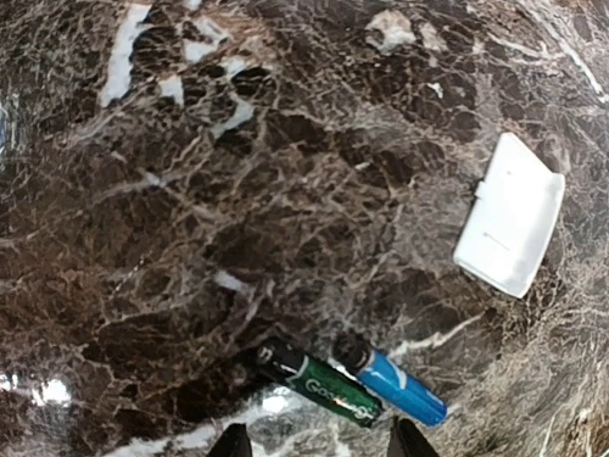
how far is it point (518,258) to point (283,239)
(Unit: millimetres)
Looks like 88 millimetres.
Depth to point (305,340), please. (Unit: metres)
It's about 0.112 metres away.
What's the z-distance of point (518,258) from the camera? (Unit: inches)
5.4 inches.
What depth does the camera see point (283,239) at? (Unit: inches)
That's 4.2 inches.
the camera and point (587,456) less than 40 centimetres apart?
yes
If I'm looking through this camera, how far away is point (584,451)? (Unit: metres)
It's about 0.198 metres away.
